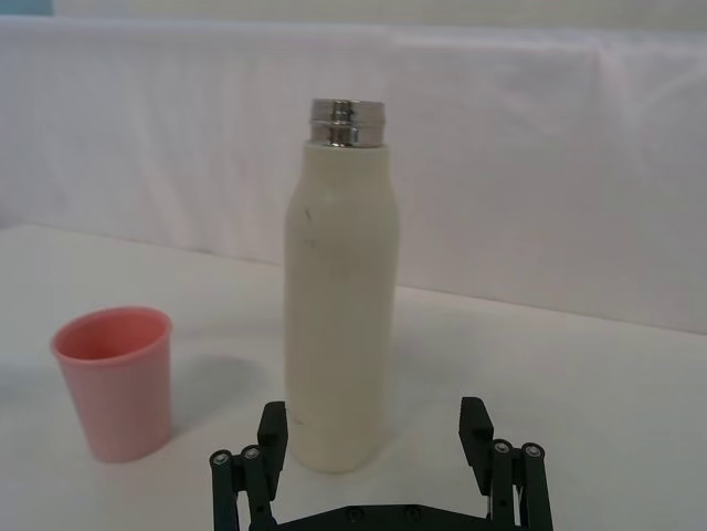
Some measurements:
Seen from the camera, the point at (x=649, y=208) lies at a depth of 448 millimeters.
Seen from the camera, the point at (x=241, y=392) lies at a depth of 352 millimeters.
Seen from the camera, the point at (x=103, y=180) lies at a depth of 630 millimeters.
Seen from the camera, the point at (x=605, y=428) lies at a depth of 330 millimeters.
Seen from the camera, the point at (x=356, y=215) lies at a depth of 222 millimeters.
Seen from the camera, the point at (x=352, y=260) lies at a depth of 228 millimeters.
